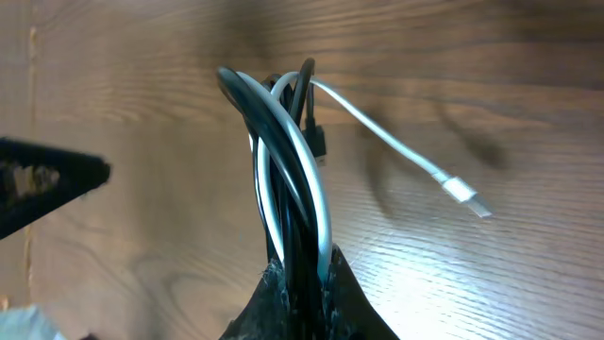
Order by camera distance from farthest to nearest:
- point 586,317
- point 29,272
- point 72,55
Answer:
point 29,272, point 72,55, point 586,317

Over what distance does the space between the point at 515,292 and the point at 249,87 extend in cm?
20.2

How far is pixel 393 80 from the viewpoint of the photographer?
0.749 feet

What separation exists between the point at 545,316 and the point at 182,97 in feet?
1.289

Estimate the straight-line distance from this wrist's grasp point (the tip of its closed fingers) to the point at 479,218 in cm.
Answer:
15.5

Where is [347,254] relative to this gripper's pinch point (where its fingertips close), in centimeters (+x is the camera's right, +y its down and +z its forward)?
(4.0, 3.6, 15.6)

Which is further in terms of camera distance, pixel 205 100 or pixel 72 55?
pixel 72 55

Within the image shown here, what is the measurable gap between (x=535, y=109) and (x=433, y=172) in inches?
2.66

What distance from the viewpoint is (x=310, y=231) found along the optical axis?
8.0 cm

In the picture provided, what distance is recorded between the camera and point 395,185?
227mm

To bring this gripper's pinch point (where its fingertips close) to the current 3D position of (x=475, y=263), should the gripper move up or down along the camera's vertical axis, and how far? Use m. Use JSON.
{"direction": "down", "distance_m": 0.027}

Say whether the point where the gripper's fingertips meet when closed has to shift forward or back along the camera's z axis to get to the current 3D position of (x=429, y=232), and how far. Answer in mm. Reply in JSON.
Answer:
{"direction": "forward", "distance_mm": 119}

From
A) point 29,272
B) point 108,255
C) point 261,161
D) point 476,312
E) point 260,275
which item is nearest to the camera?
point 261,161

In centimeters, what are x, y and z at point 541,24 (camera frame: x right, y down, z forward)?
(14.2, -8.4, 17.7)

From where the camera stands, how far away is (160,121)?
16.06 inches

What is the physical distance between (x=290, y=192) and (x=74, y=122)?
0.668m

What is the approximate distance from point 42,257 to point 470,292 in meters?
0.871

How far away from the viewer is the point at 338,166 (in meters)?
0.255

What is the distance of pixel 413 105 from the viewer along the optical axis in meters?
0.220

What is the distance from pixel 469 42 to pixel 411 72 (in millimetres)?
39

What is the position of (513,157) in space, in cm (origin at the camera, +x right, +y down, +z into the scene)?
(13.1, -0.7, 18.6)

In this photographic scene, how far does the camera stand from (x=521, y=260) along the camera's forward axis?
0.184 m

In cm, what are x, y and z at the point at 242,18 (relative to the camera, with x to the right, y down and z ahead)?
(-6.0, -15.7, 31.9)

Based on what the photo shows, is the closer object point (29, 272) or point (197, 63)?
point (197, 63)

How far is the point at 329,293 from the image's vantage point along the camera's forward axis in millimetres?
69

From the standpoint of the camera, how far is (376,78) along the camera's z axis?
236mm

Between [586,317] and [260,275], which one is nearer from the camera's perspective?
[586,317]
